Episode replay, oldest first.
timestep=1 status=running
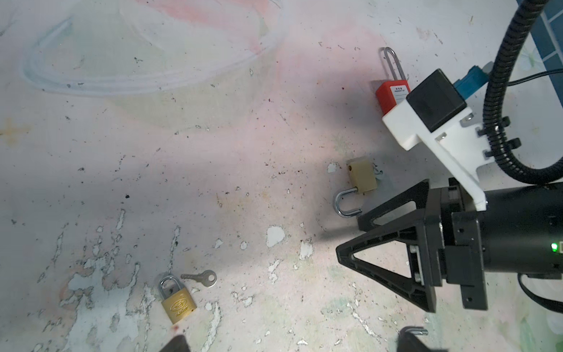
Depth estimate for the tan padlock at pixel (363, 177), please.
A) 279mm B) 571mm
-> A
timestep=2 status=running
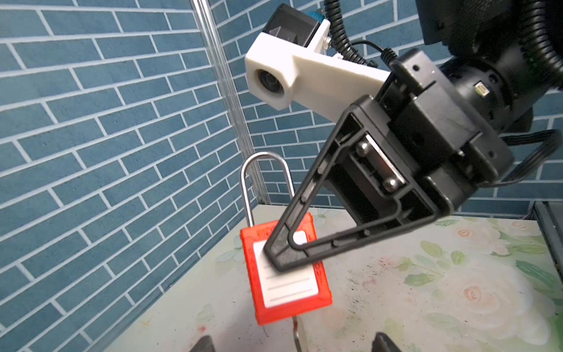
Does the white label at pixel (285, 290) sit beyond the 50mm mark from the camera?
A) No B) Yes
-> B
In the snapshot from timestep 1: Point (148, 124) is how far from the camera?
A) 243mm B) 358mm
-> A
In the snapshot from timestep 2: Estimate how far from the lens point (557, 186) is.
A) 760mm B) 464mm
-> B
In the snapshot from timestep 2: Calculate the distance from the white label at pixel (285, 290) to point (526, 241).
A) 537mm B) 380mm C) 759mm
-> A
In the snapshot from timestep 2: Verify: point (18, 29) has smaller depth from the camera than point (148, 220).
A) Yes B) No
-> A
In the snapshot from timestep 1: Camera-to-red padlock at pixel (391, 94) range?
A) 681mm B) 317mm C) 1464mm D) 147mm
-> B
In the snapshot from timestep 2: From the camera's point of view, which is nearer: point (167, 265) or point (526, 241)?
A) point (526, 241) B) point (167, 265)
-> A
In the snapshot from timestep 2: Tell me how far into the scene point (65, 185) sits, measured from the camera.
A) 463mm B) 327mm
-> A
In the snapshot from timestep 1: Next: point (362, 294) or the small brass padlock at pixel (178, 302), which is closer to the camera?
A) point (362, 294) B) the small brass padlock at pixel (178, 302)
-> B
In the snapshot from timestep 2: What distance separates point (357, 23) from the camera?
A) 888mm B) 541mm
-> B
